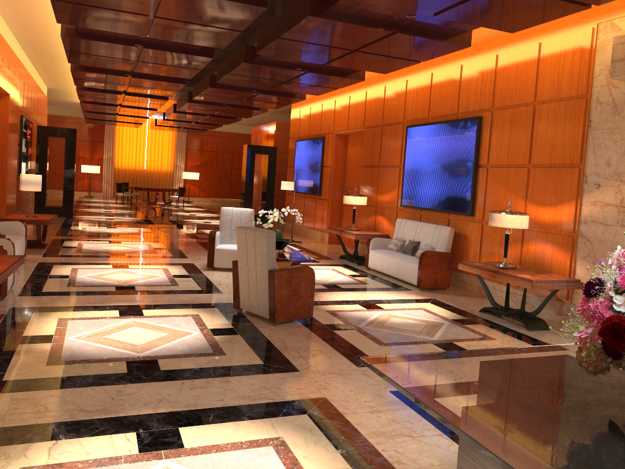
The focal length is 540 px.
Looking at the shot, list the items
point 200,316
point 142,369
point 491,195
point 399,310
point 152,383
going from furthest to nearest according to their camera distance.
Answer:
1. point 491,195
2. point 399,310
3. point 200,316
4. point 142,369
5. point 152,383

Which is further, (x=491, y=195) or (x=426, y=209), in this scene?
(x=426, y=209)

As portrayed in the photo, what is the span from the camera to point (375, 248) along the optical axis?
940 centimetres

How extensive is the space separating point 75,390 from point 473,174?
608cm

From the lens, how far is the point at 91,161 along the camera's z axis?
85.5ft

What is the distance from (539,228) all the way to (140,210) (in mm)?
15515

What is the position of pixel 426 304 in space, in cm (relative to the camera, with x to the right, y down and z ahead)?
(147, 118, 697)

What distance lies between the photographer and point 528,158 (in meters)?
6.98

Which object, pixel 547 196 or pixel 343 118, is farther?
pixel 343 118

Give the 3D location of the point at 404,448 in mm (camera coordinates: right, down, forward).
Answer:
(524, 1345, 3087)

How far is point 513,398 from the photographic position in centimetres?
197

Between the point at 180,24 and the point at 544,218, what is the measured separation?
16.6ft

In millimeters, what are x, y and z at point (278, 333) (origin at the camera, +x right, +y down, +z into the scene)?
(-333, 1160, 5221)

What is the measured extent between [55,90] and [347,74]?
588 inches

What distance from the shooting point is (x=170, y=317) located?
5.51 m

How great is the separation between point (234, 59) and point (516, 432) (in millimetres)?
8416

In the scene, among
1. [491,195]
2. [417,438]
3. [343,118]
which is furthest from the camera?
[343,118]

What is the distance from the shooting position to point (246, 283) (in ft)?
18.8

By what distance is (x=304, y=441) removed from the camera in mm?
3087

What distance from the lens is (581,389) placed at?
211 centimetres

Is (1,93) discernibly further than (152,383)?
Yes

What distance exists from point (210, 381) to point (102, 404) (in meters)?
0.76

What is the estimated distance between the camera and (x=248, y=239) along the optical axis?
559cm
